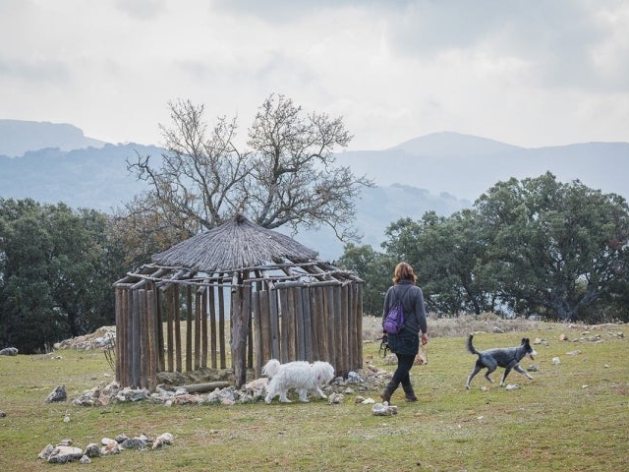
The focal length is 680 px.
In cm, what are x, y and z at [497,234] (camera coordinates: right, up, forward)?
(1102, 9, 4056)

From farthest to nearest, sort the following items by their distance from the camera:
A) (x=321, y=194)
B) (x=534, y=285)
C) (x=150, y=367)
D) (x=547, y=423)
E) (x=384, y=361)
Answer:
1. (x=534, y=285)
2. (x=321, y=194)
3. (x=384, y=361)
4. (x=150, y=367)
5. (x=547, y=423)

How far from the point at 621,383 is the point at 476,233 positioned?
31545mm

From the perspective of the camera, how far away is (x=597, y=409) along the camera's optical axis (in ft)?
31.2

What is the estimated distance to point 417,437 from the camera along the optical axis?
866 centimetres

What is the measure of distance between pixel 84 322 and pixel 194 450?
33.3m

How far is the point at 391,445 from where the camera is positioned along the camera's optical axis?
8.29 m

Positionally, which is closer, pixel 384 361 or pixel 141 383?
pixel 141 383

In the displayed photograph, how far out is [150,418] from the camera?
11.1 m

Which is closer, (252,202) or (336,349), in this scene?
(336,349)

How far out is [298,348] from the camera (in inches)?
518

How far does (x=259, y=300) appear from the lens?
12.9m

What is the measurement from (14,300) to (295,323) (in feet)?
89.0

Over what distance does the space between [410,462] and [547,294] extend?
1414 inches

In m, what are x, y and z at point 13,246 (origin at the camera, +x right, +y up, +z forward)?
(-16.27, -0.56, 36.60)

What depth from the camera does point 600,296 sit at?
40557mm

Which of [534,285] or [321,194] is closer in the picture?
[321,194]

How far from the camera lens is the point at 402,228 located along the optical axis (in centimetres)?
4665

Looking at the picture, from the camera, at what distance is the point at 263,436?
9.43 metres

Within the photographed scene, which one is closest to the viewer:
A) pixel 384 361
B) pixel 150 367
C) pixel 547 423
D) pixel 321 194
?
pixel 547 423

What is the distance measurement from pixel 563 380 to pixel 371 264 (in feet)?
102

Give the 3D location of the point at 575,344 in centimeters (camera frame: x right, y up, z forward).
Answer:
(707, -294, 1826)

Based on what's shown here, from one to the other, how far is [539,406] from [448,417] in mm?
1421
